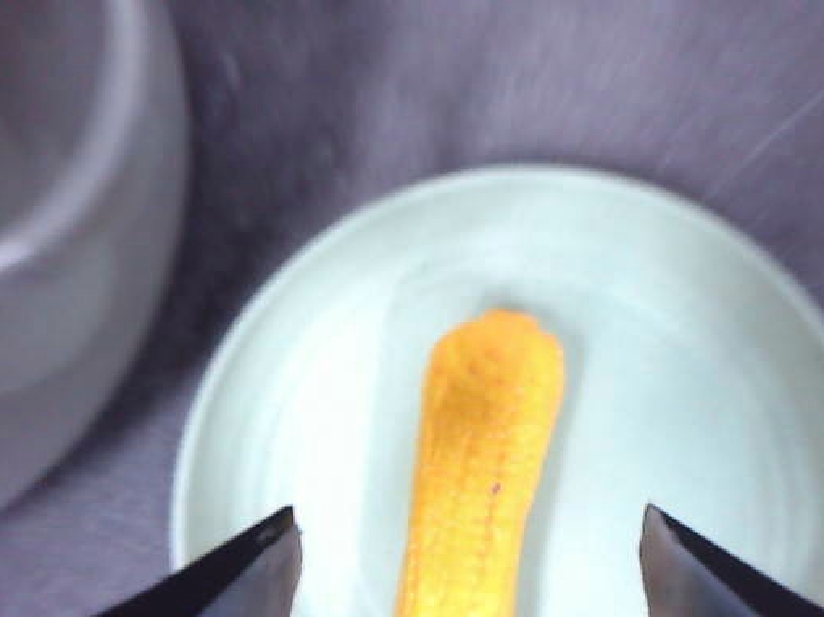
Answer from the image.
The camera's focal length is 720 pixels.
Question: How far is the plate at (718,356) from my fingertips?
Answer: About 127 millimetres

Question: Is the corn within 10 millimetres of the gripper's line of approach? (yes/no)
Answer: No

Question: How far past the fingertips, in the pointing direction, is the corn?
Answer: About 51 millimetres

